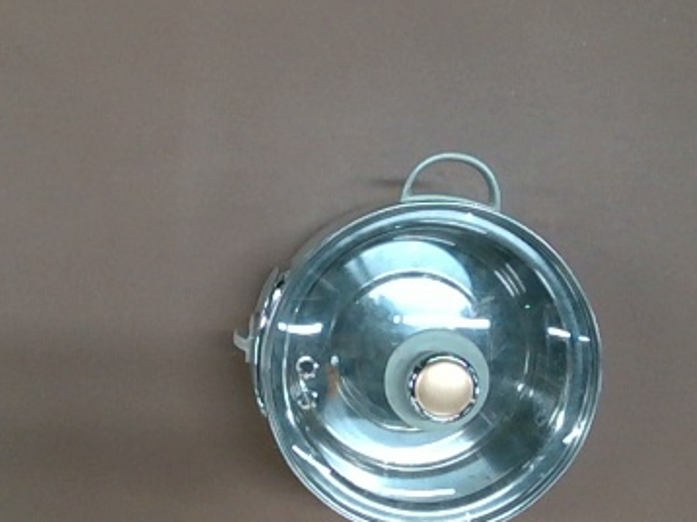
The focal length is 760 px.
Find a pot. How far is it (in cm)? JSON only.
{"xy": [431, 388], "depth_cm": 48.7}
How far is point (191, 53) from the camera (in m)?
0.639
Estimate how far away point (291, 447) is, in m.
0.548
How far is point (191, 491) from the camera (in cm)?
66.9
